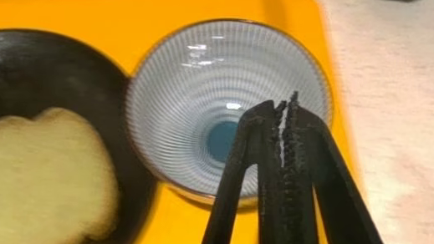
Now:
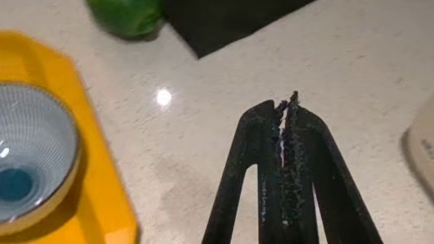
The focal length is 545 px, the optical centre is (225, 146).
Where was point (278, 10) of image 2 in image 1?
out of view
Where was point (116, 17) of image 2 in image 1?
out of view
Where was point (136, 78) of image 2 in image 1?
[385, 44]
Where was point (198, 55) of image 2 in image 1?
out of view
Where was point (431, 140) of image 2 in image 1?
out of view
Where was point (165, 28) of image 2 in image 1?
out of view
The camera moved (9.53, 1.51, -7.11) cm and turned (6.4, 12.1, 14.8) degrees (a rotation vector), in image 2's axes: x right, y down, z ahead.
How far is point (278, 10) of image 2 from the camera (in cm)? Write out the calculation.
Same point in image 1: out of view, so can't triangulate
Estimated depth ~ 56.1 cm
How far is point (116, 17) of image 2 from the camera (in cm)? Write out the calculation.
Same point in image 1: out of view, so can't triangulate
Estimated depth ~ 48.6 cm
